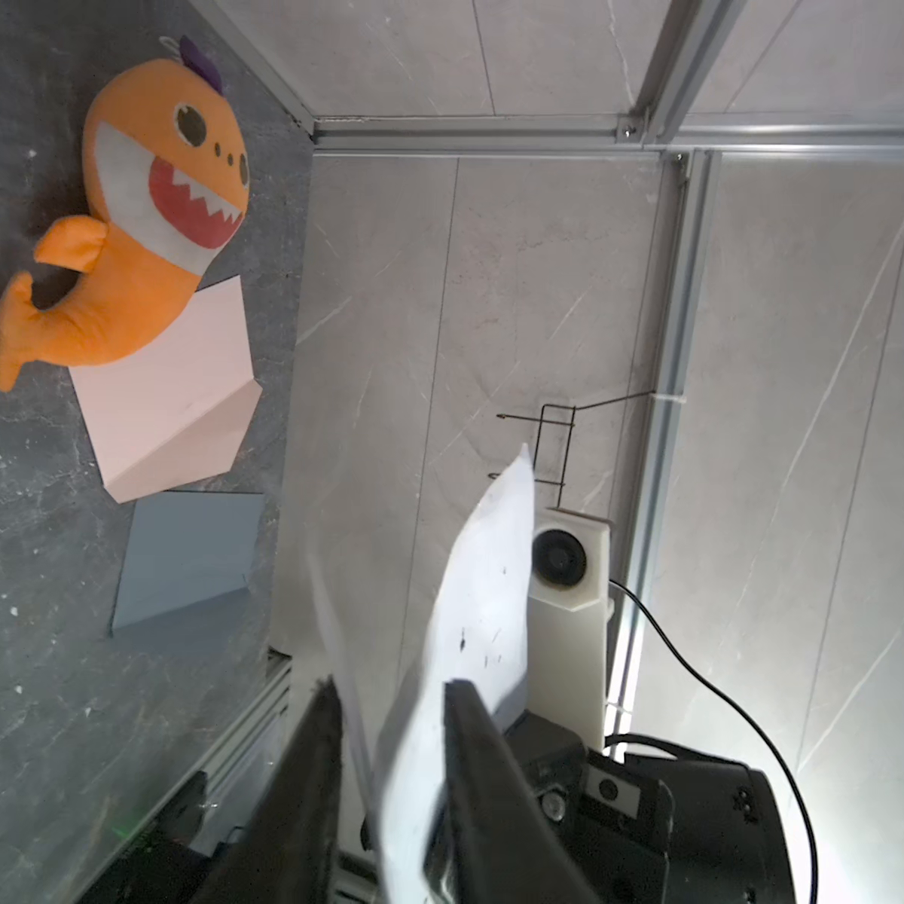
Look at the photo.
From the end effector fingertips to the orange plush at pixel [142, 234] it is 0.336 meters.
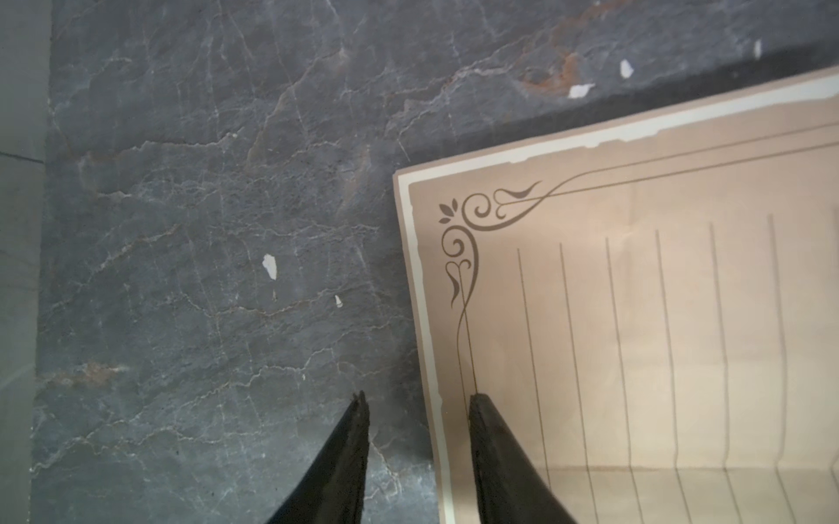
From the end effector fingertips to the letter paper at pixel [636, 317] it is 0.072 meters.
